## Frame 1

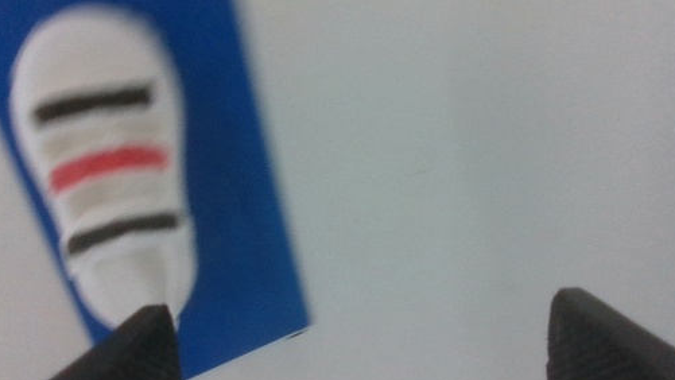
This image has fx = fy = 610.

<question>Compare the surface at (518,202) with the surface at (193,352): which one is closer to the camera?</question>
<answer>The surface at (193,352) is nearer.</answer>
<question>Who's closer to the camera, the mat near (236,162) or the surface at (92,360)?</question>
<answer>It's the surface at (92,360).</answer>
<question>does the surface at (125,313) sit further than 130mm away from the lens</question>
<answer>yep</answer>
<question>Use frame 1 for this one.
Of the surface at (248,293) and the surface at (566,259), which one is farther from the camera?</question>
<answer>The surface at (566,259) is more distant.</answer>
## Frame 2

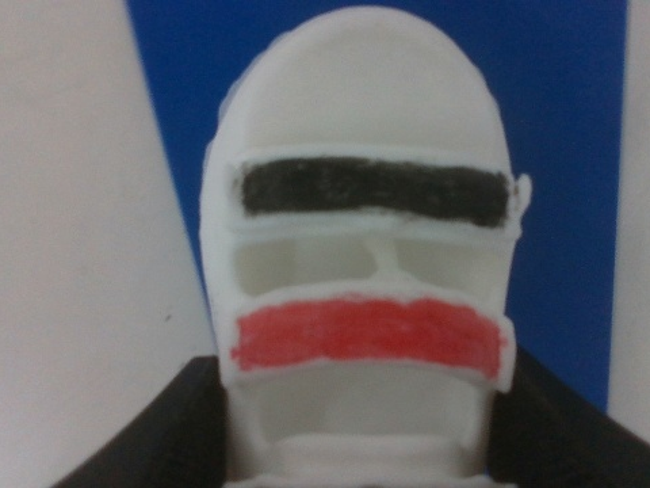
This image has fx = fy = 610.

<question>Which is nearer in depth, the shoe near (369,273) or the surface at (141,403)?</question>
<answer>The shoe near (369,273), I think.</answer>
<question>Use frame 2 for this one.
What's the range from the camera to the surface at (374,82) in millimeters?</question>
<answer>98mm.</answer>
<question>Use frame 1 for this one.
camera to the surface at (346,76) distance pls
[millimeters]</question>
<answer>The depth is 274mm.</answer>
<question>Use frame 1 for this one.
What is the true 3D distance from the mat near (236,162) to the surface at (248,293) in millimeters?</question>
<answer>Best guess: 67mm.</answer>
